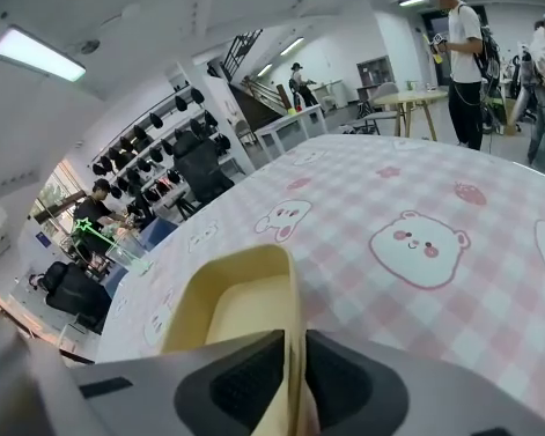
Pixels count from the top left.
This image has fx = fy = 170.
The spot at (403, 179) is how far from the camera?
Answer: 223 mm
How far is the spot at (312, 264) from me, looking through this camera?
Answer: 190 mm
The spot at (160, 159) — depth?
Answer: 2495 mm
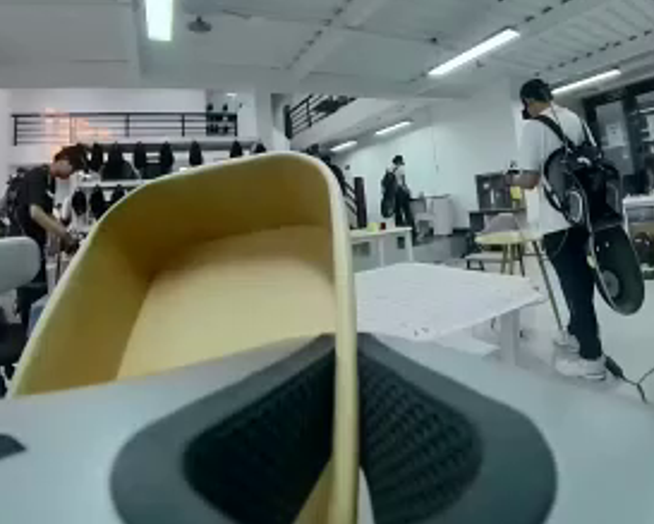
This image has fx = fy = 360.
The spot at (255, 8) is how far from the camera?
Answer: 2738 mm
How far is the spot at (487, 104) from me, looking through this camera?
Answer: 4873 mm
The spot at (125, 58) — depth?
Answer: 3466 mm
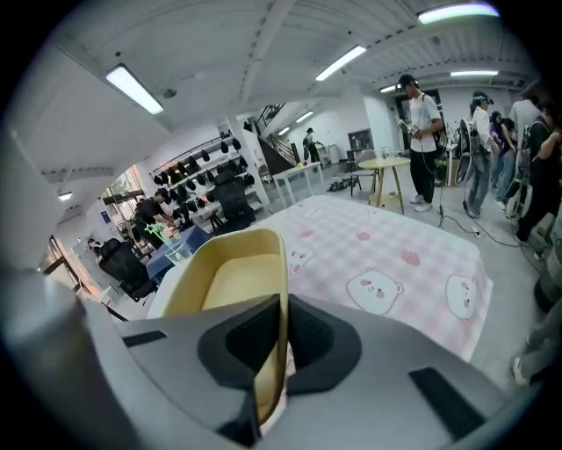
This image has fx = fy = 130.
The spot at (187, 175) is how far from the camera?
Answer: 2467 mm
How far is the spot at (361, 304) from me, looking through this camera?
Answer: 187 mm
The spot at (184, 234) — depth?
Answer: 1508 mm
